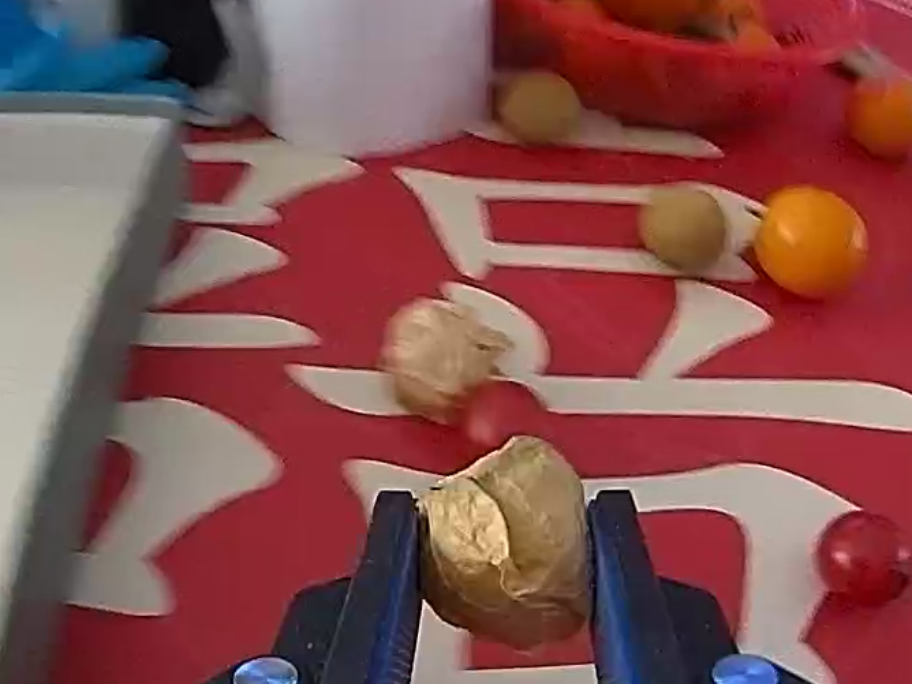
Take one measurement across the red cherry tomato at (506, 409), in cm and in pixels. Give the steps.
Actual span ≈ 2.0 cm
Edge pixels: (460, 426), (540, 398)
Apparent span = sqrt((540 - 460)^2 + (426 - 398)^2) = 85 px
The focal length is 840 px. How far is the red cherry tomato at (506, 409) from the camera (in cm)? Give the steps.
Distance = focal length * actual span / apparent span = 840 * 2.0 / 85 = 19.8 cm
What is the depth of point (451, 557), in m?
0.107
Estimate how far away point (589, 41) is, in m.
0.273
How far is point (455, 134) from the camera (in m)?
0.296
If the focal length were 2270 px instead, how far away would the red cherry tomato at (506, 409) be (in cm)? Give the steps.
Distance = focal length * actual span / apparent span = 2270 * 2.0 / 85 = 53.4 cm
